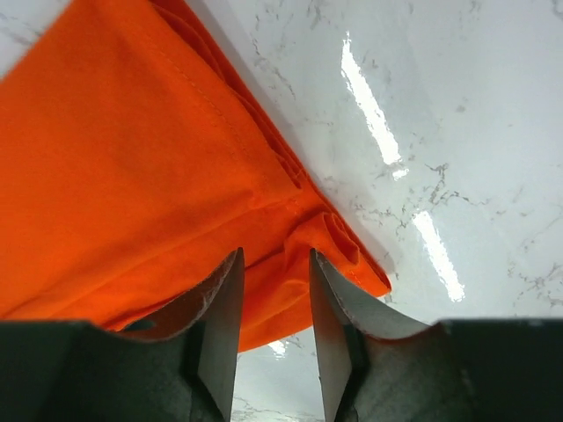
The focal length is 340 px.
which way to nudge the arm for the orange fabric near 145,166, left or right
Tell me briefly. From what I can see, left.
Forward distance along the tool axis, fingertips to the orange fabric near 145,166? Roughly is fine. Tell me briefly. I'd say 5 cm.
